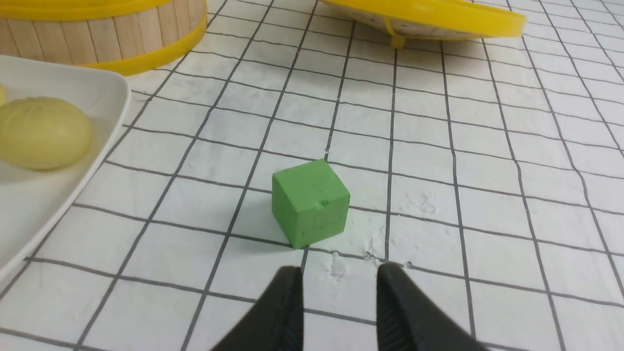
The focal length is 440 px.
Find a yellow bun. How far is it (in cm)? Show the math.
Pixel: (46, 130)
Endpoints: (46, 97), (46, 169)
Apparent size = 169 - 97 = 72 px
Actual size ≈ 4.4 cm
Depth = focal length · actual size / apparent size = 440 · 4.4 / 72 = 26.9 cm
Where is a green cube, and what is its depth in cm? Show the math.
Pixel: (310, 193)
Endpoints: (297, 166), (324, 238)
Apparent size = √((324 - 297)² + (238 - 166)²) = 77 px
Actual size ≈ 4.6 cm
Depth = focal length · actual size / apparent size = 440 · 4.6 / 77 = 26.3 cm
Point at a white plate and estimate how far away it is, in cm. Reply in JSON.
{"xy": [37, 193], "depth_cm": 26.8}
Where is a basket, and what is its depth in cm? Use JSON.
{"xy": [124, 37], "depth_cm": 35.3}
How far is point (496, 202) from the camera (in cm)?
30.8
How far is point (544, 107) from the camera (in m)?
0.399
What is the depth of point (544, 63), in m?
0.458
